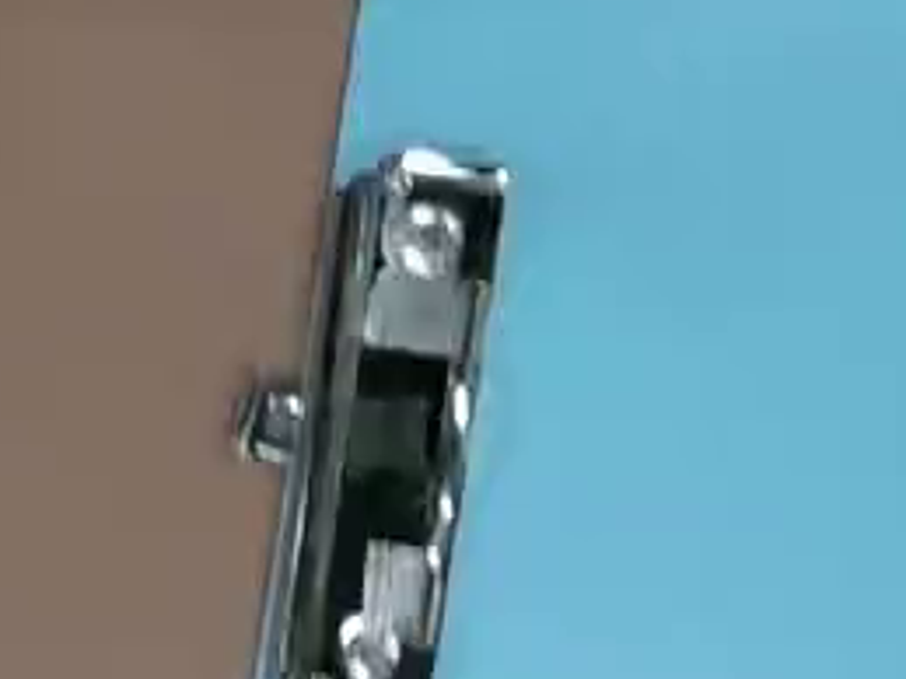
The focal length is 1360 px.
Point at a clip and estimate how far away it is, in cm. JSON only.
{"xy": [386, 439], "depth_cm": 22.2}
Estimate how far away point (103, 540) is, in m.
0.233
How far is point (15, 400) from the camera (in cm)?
23.1
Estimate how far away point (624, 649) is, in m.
0.232
